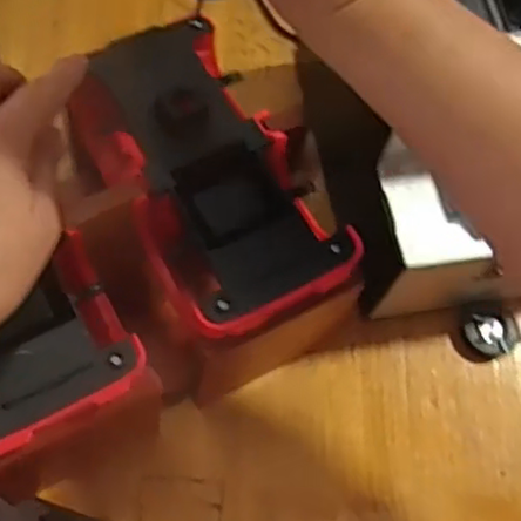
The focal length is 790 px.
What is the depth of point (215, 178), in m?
0.341
